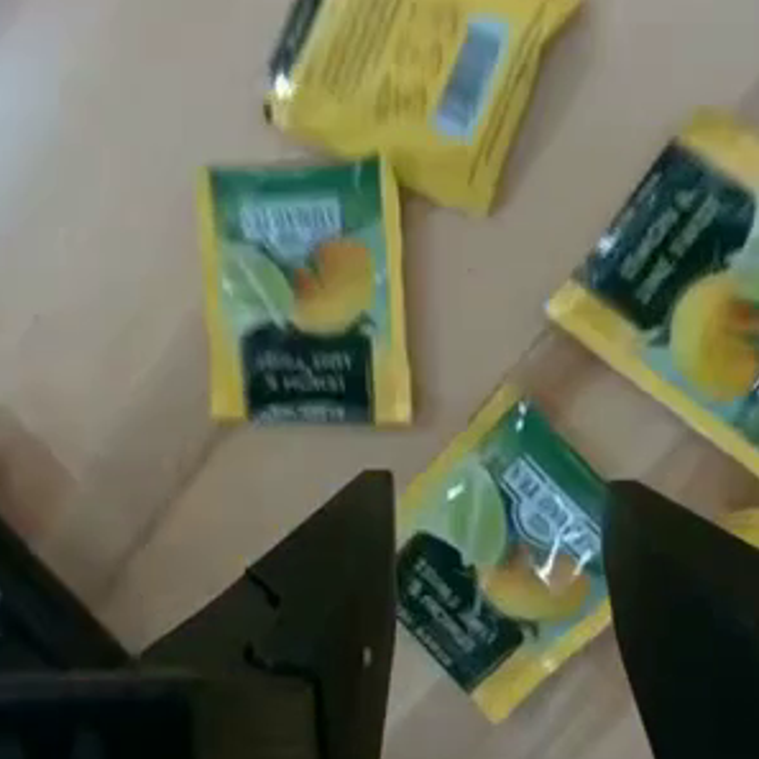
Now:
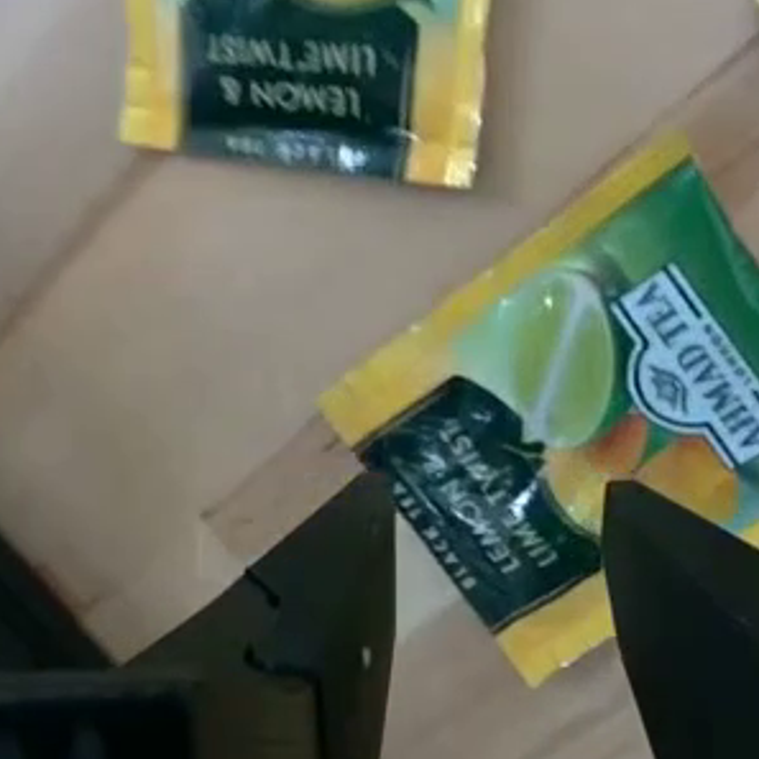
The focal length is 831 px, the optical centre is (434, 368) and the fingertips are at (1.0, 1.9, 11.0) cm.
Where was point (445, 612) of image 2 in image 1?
[436, 685]
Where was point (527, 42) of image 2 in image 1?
[429, 341]
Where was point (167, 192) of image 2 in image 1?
[240, 443]
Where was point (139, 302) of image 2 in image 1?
[228, 510]
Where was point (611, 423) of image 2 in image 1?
[509, 548]
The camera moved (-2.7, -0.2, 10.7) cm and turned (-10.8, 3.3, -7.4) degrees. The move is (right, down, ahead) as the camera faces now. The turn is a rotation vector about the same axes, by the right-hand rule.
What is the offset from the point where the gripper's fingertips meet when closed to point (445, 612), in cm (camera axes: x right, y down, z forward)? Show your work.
In image 1: (436, 685)
Lens distortion: small
With the camera's turn undone = (436, 685) rotated by (10.8, -3.3, 7.4) degrees = (360, 511)
Parallax in y = 511 - 612 = -101 px
Pixels from centre = 511 - 368 = 143 px
Depth = (focal length * move down - pixels from centre * move ahead) / parallax = (831 * (-0.2) - 143 * 10.7) / (-101) = (-166.2 - 1530.1) / (-101) = -1696.3 / (-101) = 16.8 cm
Right of the camera = (x - centre x) * depth / focal length = (445 - 434) * 16.8 / 831 = 0.2 cm
Down from the camera = (y - centre y) * depth / focal length = (612 - 368) * 16.8 / 831 = 4.9 cm
From the fingertips = (right, down, depth) - fingertips = (0.2, 4.9, 16.8) - (1.0, 1.9, 11.0) = (-0.8, 3.0, 5.8) cm
Would the fingertips close on that exact spot? no
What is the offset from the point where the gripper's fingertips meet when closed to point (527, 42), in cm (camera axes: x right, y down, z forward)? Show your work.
In image 1: (429, 341)
Lens distortion: small
With the camera's turn undone = (429, 341) rotated by (10.8, -3.3, 7.4) degrees = (394, 178)
Parallax in y = 178 - 42 = 136 px
Pixels from centre = 178 - 368 = -190 px
Depth = (focal length * move down - pixels from centre * move ahead) / parallax = (831 * (-0.2) - (-190) * 10.7) / 136 = (-166.2 - (-2033)) / 136 = 1866.8 / 136 = 13.7 cm
Right of the camera = (x - centre x) * depth / focal length = (527 - 434) * 13.7 / 831 = 1.5 cm
Down from the camera = (y - centre y) * depth / focal length = (42 - 368) * 13.7 / 831 = -5.4 cm
From the fingertips = (right, down, depth) - fingertips = (1.5, -5.4, 13.7) - (1.0, 1.9, 11.0) = (0.5, -7.3, 2.7) cm
Would the fingertips close on that exact spot? no
